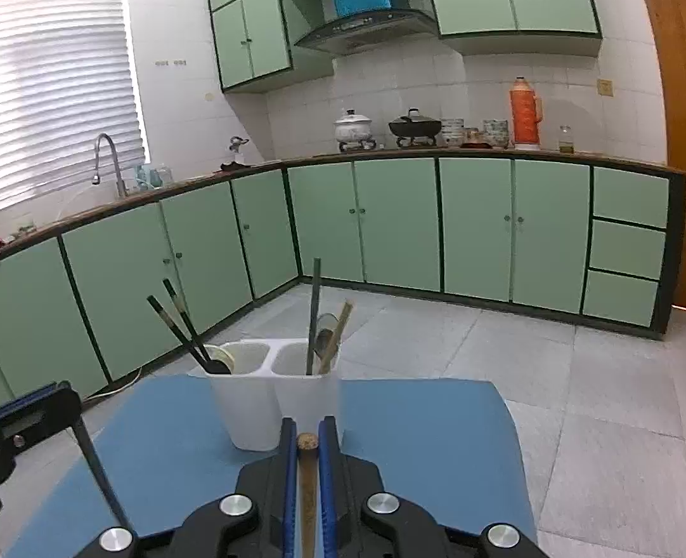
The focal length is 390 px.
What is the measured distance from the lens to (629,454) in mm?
868

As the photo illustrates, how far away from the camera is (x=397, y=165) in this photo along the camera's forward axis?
6.177 ft

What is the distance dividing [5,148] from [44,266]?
0.82 m

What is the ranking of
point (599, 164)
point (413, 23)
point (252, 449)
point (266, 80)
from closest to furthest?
1. point (252, 449)
2. point (599, 164)
3. point (413, 23)
4. point (266, 80)

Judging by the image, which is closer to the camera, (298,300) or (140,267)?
(140,267)

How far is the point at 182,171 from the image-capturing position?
2.24 meters

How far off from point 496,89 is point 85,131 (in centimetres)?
227.3

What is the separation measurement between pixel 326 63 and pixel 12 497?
2.86 meters

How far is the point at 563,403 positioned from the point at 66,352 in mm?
1886

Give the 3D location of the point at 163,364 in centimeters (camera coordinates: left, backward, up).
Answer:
(84.4, -167.1, -38.8)

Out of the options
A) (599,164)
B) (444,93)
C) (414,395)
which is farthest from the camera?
(444,93)

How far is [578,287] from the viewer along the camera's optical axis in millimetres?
1567

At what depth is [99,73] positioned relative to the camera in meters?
1.67

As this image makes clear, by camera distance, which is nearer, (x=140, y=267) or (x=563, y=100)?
(x=140, y=267)

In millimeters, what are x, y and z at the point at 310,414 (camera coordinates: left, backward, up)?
(34, -405, -147)

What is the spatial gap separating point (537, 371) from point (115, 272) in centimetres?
174.6

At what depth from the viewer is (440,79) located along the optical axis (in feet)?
6.84

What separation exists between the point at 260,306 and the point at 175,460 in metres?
1.80

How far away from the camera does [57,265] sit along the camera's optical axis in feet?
3.97

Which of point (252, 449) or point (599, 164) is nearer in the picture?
point (252, 449)

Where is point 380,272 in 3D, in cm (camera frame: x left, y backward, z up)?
(-20.6, -217.0, 3.7)

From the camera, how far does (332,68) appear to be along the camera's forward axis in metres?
2.40

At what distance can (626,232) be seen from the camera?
53.42 inches
